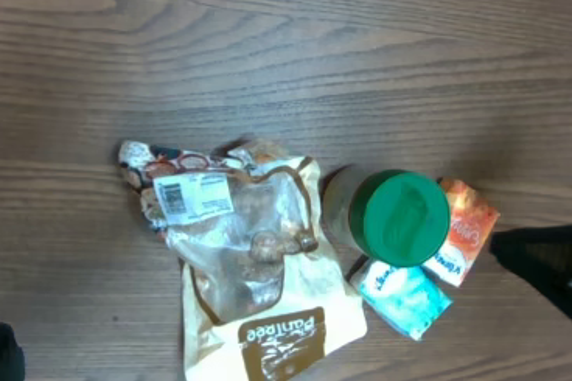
I'm curious, which is larger in real life, the teal packet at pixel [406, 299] or the barcode label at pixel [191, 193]?
Answer: teal packet
Find the teal packet in the image. Is the barcode label to the right or left of it?
Answer: left
The teal packet stays where it is. Does the barcode label need to move up or down in the image to get there?
Answer: down
